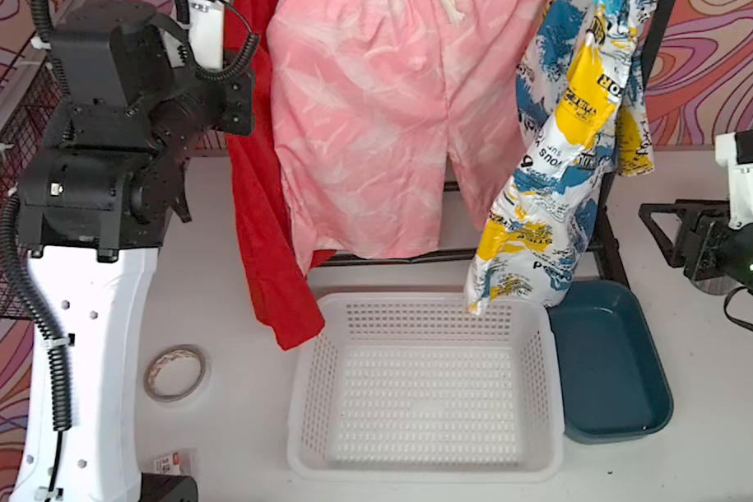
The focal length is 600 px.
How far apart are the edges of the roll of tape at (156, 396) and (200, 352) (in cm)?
8.8
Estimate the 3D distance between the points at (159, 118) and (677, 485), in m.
0.790
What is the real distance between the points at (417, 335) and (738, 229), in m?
0.514
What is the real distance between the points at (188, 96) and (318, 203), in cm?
36.5
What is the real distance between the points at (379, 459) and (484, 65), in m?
0.563
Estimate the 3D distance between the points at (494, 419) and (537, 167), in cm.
43.5
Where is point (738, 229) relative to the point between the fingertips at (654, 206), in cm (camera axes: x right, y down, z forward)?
4.3, 2.1, -9.9
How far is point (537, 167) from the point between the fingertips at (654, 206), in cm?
14.7
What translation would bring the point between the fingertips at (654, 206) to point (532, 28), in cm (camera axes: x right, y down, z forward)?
-11.3, -23.5, 13.2
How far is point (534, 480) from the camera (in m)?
0.736
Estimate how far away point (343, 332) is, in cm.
93.1
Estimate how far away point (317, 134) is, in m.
0.718
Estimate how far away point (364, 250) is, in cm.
91.3
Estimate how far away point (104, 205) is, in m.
0.379
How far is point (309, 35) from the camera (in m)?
0.635
